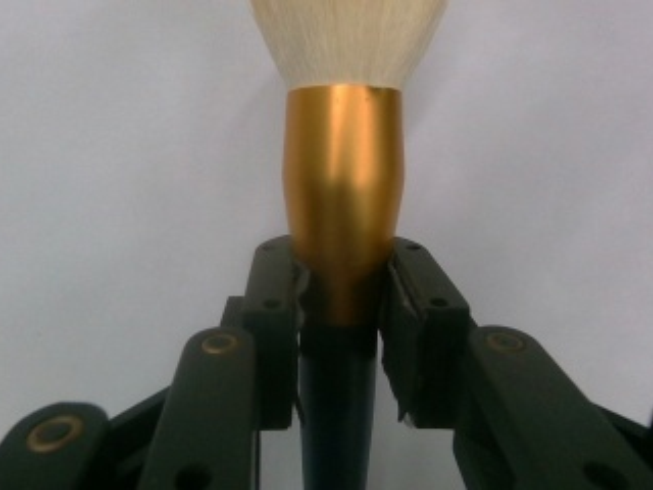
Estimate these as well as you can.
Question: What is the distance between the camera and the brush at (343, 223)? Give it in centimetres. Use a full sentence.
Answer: The z-distance from the camera to the brush at (343, 223) is 7.6 centimetres.

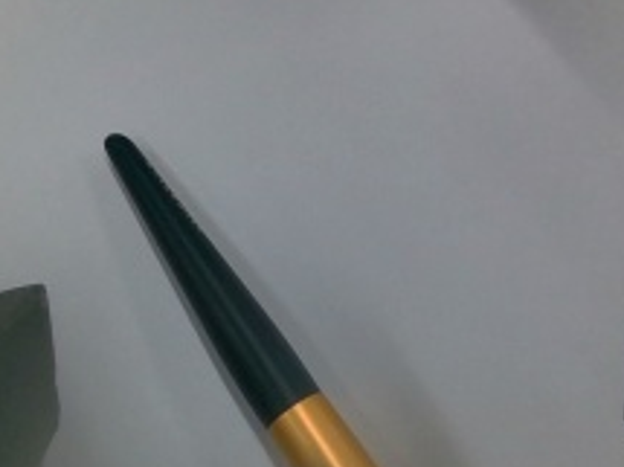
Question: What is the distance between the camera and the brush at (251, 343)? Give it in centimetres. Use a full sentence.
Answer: The z-distance from the camera to the brush at (251, 343) is 15.6 centimetres.

